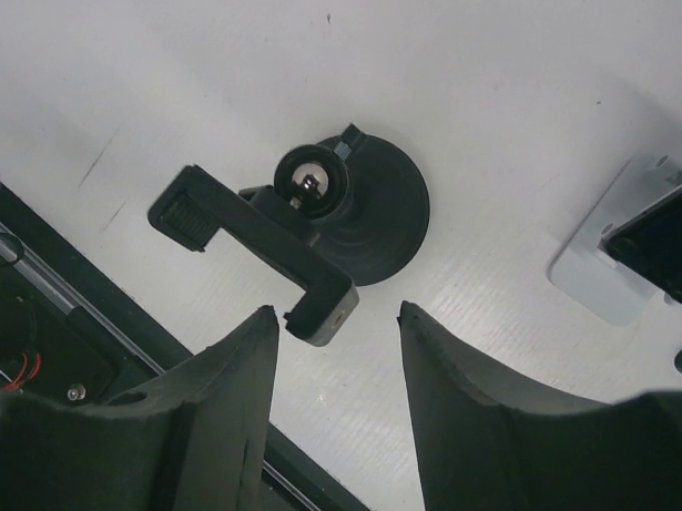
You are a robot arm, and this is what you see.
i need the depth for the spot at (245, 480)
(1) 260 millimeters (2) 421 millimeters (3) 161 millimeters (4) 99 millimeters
4
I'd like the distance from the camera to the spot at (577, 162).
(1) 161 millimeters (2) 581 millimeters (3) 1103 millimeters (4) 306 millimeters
4
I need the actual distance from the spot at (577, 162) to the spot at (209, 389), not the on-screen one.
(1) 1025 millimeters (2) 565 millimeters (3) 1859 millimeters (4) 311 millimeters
4
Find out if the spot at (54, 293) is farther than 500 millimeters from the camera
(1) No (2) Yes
1
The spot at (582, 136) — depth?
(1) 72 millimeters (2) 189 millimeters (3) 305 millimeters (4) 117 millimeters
3
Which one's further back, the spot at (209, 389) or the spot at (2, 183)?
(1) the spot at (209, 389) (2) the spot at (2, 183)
2
